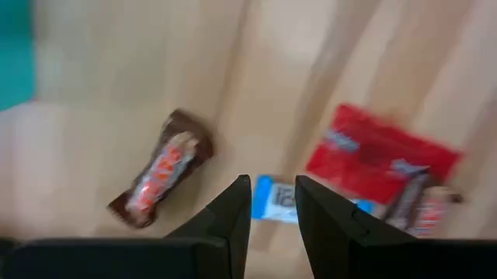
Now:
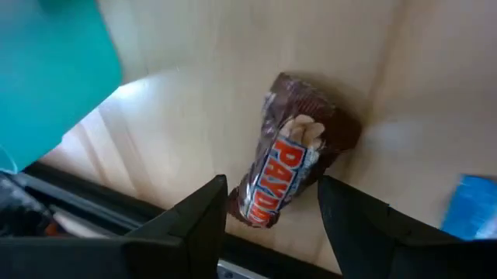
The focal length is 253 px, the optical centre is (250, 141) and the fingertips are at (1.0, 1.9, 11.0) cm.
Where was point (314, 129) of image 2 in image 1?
[192, 141]
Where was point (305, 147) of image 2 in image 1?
[184, 151]
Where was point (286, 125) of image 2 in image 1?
[176, 136]
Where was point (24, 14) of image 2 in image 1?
out of view
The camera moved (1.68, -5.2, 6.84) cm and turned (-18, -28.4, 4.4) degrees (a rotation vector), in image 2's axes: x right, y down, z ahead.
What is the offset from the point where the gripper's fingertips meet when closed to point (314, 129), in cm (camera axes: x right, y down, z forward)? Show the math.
Same point in image 1: (192, 141)
Lens distortion: small
Corrected for the turn = (192, 141) rotated by (18, 28.4, -4.4) degrees = (318, 56)
Parallax in y = 56 - 129 = -73 px
Pixels from centre = 56 - 141 = -85 px
Depth = (focal length * move down - pixels from centre * move ahead) / parallax = (253 * (-5.2) - (-85) * 6.84) / (-73) = (-1315.6 - (-581.4)) / (-73) = -734.2 / (-73) = 10.1 cm
Right of the camera = (x - centre x) * depth / focal length = (314 - 250) * 10.1 / 253 = 2.6 cm
Down from the camera = (y - centre y) * depth / focal length = (129 - 141) * 10.1 / 253 = -0.5 cm
Offset = (right, down, depth) - fingertips = (2.6, -0.5, 10.1) - (1.0, 1.9, 11.0) = (1.6, -2.4, -0.9) cm
Between the fingers? no
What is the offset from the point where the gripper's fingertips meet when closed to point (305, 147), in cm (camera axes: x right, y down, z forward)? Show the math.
Same point in image 1: (184, 151)
Lens distortion: small
Corrected for the turn = (184, 151) rotated by (18, 28.4, -4.4) degrees = (311, 68)
Parallax in y = 68 - 147 = -79 px
Pixels from centre = 68 - 141 = -73 px
Depth = (focal length * move down - pixels from centre * move ahead) / parallax = (253 * (-5.2) - (-73) * 6.84) / (-79) = (-1315.6 - (-499.32)) / (-79) = -816.28 / (-79) = 10.3 cm
Right of the camera = (x - centre x) * depth / focal length = (305 - 250) * 10.3 / 253 = 2.2 cm
Down from the camera = (y - centre y) * depth / focal length = (147 - 141) * 10.3 / 253 = 0.2 cm
Offset = (right, down, depth) - fingertips = (2.2, 0.2, 10.3) - (1.0, 1.9, 11.0) = (1.2, -1.7, -0.7) cm
Between the fingers? maybe
